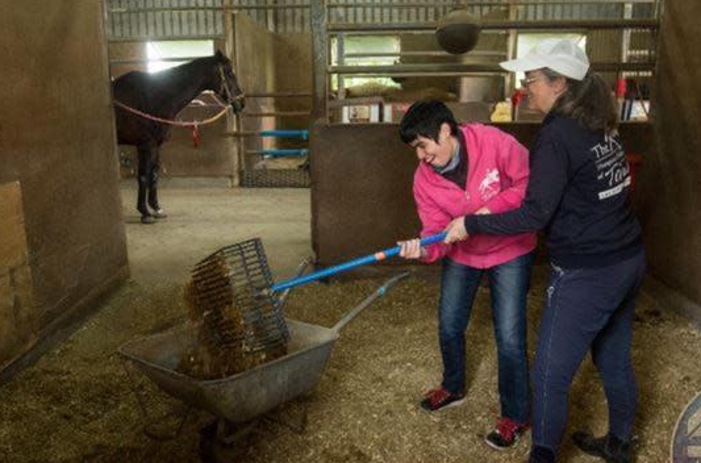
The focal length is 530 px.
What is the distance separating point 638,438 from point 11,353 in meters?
3.15

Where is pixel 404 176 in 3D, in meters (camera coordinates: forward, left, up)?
(4.12, -0.41, 0.43)

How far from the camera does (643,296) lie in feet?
13.2

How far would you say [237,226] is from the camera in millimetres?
6089

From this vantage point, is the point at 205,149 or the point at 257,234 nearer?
the point at 257,234

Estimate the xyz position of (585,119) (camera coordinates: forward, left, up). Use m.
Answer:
(1.82, -0.79, 0.38)

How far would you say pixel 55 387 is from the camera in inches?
110

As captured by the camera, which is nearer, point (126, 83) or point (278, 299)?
point (278, 299)

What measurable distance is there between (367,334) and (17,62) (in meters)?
2.63

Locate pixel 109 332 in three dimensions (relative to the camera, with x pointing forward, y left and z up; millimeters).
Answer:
(3458, 1614, -668)

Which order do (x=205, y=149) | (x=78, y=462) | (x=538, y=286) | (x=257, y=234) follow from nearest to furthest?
(x=78, y=462) → (x=538, y=286) → (x=257, y=234) → (x=205, y=149)

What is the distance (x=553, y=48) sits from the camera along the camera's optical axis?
1.88m

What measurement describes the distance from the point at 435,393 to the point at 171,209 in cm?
539

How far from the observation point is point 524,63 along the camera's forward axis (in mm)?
1900

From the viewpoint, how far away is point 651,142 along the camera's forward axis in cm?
391

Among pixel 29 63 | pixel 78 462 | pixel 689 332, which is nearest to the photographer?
pixel 78 462

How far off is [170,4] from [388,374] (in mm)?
14980

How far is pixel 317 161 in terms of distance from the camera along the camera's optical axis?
13.5 ft

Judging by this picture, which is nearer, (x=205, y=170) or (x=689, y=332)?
(x=689, y=332)

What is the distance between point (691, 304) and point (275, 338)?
2739mm

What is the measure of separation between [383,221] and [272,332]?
2.00 meters

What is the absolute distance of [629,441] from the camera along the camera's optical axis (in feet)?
7.47

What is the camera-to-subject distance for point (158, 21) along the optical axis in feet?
49.8
